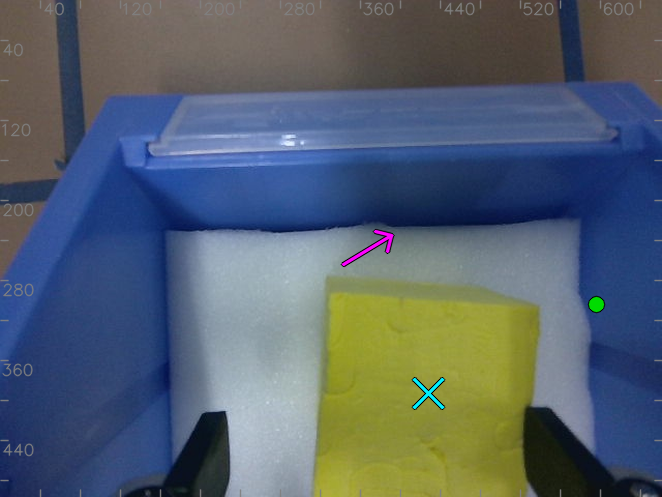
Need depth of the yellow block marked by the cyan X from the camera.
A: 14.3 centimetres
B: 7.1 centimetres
A

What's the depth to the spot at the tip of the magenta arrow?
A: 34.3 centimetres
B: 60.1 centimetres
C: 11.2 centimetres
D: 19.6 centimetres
D

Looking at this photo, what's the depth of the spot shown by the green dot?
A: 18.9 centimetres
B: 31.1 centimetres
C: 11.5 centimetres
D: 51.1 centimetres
A

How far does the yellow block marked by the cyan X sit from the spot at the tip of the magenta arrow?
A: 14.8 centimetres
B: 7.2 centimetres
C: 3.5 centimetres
B

